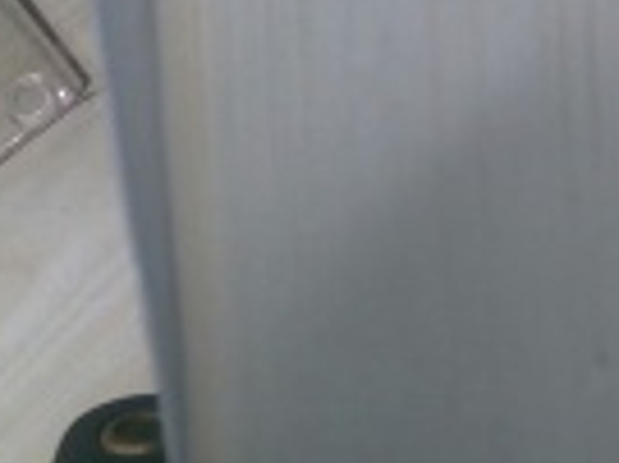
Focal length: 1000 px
distance from pixel (84, 369) to pixel (121, 350) (inches)?
=> About 0.5 inches, straight-line.
What is the depth separation between pixel (465, 286) and pixel (84, 369), the farther of the two (inches)?
=> Around 9.9 inches deeper.
Estimate how far from the lens pixel (474, 268) is. Measure in inches.
=> That's 2.3 inches.
